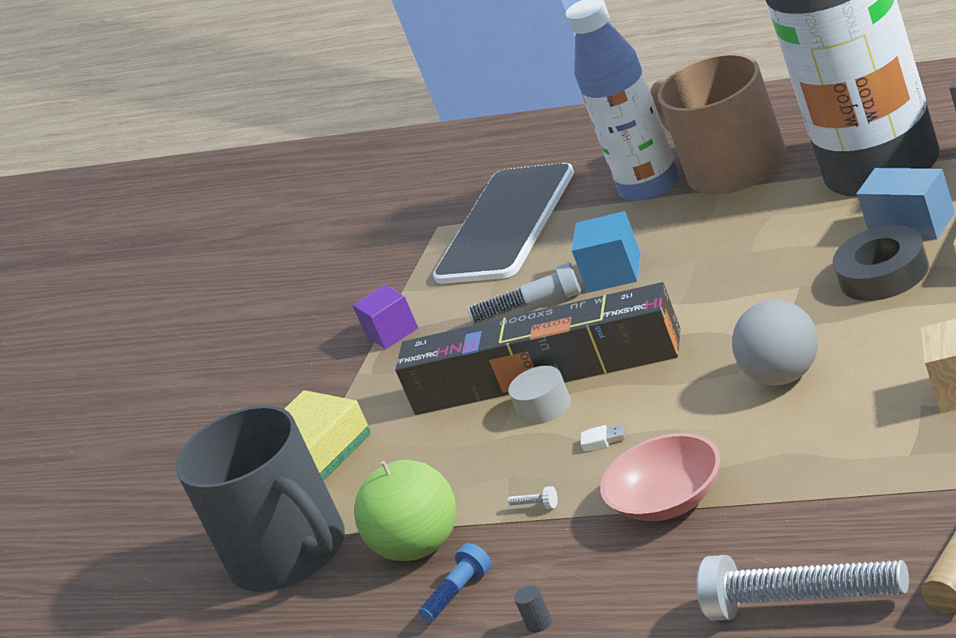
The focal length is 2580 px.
**Next: the USB stick near (x=601, y=437) or the spot at (x=521, y=177), which is closer to the camera? Reply in plain English.**
The USB stick near (x=601, y=437) is nearer the lens.

**Depth to the spot at (x=848, y=54), please. No need to be exact. Reply in plain English.**
Looks like 6ft.

**How far does the block near (x=606, y=252) lie from the point of view of this shot? No need to be exact. Reply in plain English.**
Looks like 6ft.

**Estimate the camera's range to the bowl near (x=661, y=477). No need to be exact. Reply in plain English.**
The bowl near (x=661, y=477) sits about 5ft away.

**Range to the spot at (x=231, y=414)? No need to be exact. Reply in plain English.**
It's roughly 6ft from the lens.

**How much distance separates the camera from the spot at (x=939, y=361)? No need to be exact. Reply in plain English.**
The camera is 5ft from the spot at (x=939, y=361).

**The spot at (x=925, y=56) is how far from the camera? No need to be exact. Reply in plain English.**
Maybe 11ft.

**Let me know whether the spot at (x=794, y=51) is farther from the camera than 12ft. Return a boolean.**
false

